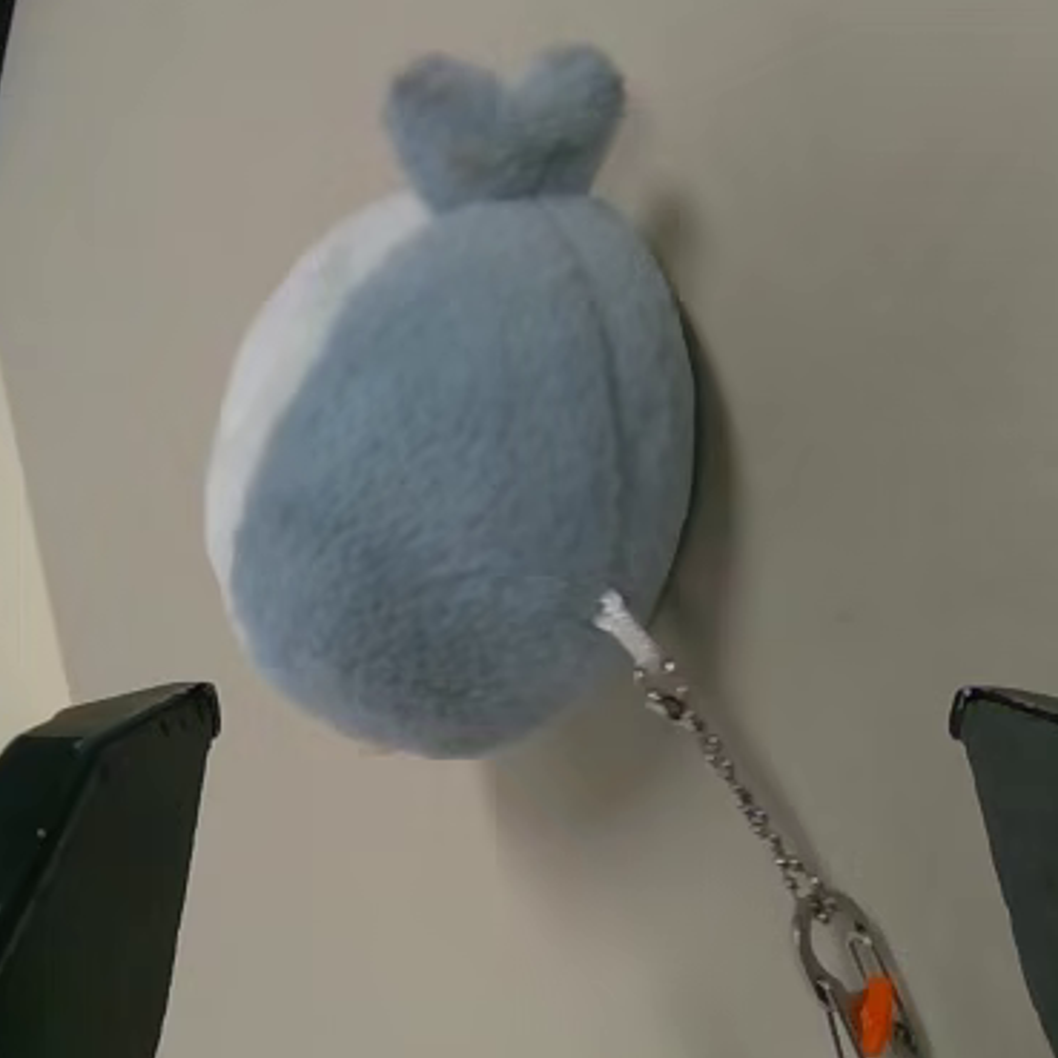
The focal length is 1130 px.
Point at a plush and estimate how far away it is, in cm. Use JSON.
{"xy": [454, 457], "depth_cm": 14.6}
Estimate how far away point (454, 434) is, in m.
0.145
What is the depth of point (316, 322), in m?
0.152
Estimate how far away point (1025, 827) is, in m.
0.092
